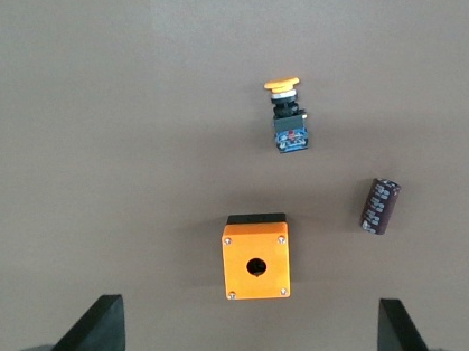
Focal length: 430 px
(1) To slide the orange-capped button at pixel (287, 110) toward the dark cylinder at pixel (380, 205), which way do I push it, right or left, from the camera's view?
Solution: Right.
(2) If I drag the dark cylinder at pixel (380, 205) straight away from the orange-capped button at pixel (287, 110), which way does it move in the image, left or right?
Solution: Right.
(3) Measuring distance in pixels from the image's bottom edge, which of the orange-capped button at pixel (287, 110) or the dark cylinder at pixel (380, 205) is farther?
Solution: The orange-capped button.
